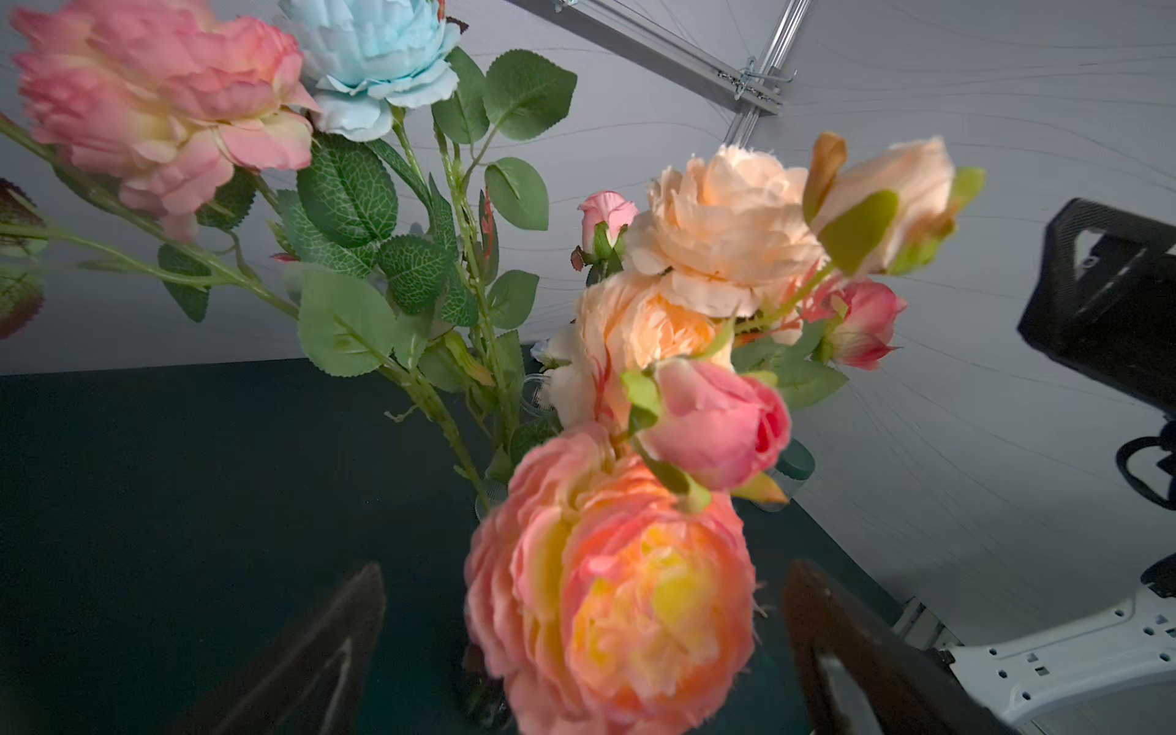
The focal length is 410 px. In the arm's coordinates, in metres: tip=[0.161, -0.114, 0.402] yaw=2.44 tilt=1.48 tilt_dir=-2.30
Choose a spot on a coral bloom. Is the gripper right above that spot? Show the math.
Coral bloom: at (161, 93)
Where the gripper would land: (529, 684)
Error right in the picture ≈ -0.139 m
Error up in the picture ≈ 0.080 m
Picture right, in the arm's axes = (cos(yaw), sin(yaw)) = (cos(2.44), sin(2.44)) = (-0.764, 0.645)
Picture up, in the arm's axes = (-sin(yaw), cos(yaw)) = (-0.645, -0.764)
Move = error right * picture right + error up * picture up = -0.139 * (-0.764, 0.645) + 0.080 * (-0.645, -0.764) = (0.055, -0.151) m
New position = tip + move = (0.161, -0.114) + (0.055, -0.151) = (0.216, -0.265) m
Length of the move = sqrt(0.055^2 + (-0.151)^2) = 0.161 m
Lined up (within 0.02 m)? 0.161 >= 0.02, so no
